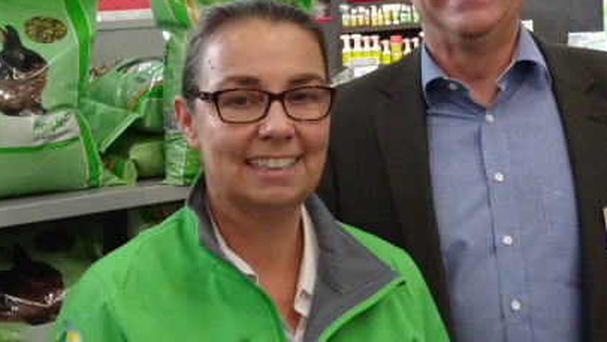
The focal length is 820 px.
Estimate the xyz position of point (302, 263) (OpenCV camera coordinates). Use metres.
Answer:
(0.00, 0.15, 1.34)

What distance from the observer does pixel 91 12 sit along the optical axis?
69.9 inches

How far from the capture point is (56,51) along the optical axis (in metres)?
1.71

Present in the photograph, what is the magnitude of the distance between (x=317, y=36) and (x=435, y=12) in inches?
12.6

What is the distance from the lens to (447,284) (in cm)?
154

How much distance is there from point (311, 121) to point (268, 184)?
4.5 inches

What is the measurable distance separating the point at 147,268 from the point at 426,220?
56 centimetres

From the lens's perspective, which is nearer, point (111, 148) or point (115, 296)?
point (115, 296)

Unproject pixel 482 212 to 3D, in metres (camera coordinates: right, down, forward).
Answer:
(0.34, 0.08, 1.54)

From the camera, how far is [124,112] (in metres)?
1.96

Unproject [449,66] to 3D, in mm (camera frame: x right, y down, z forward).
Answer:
(289, -207, 1623)

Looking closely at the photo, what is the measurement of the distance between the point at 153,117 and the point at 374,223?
0.64 metres

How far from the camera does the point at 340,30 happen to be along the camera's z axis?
7.97 metres

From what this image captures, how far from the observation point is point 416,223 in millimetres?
1533

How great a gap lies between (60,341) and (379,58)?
6.44 meters

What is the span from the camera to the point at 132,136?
198 cm

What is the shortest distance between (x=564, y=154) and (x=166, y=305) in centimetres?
83

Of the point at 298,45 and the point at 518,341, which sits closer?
the point at 298,45

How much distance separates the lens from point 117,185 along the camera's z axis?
1846 mm

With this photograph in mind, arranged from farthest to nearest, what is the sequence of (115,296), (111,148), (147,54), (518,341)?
(147,54) > (111,148) > (518,341) > (115,296)

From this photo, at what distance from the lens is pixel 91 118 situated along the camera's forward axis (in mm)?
1957

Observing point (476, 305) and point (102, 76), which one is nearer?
point (476, 305)

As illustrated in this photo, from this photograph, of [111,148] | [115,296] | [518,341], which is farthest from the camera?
[111,148]
